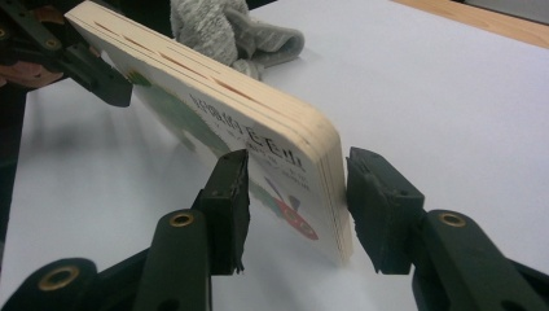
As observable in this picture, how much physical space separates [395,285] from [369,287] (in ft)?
0.05

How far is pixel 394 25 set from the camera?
0.36 m

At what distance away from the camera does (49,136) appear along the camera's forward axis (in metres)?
0.30

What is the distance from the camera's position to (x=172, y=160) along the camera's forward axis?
0.25 metres

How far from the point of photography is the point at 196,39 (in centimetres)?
26.5

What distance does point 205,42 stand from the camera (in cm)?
26.6

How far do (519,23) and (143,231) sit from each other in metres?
0.47

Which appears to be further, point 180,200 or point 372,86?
point 372,86

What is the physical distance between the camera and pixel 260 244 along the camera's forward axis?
18.4 centimetres

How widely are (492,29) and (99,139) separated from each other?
0.47 metres

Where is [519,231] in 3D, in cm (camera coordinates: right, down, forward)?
(14.7, 4.5, 16.6)

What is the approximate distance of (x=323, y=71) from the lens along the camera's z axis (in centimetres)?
30.8

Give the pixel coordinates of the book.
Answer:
(214, 110)

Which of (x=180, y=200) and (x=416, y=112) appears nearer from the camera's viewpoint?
(x=180, y=200)

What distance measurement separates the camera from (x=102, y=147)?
278 mm

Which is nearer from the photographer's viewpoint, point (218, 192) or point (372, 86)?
point (218, 192)

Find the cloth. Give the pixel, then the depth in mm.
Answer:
(227,30), 271 mm

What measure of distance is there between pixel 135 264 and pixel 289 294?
0.388ft

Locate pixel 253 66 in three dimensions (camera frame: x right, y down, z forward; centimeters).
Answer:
(-2.1, -9.5, 29.8)
